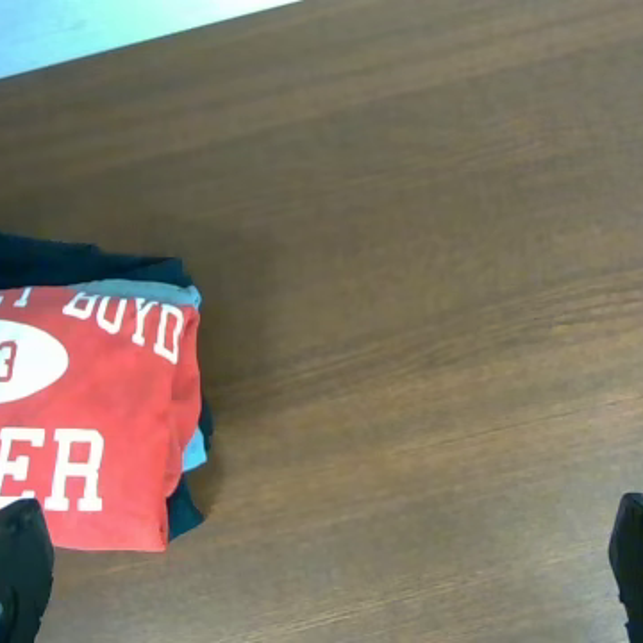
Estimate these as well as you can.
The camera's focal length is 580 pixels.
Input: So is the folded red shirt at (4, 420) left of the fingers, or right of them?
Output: left
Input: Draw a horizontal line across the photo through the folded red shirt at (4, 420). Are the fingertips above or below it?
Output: below
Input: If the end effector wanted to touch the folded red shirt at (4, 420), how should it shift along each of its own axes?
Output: left: 0.219 meters, down: 0.153 meters, forward: 0.242 meters
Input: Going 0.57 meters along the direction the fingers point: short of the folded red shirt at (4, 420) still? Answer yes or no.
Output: no
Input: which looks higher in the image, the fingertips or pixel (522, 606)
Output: the fingertips
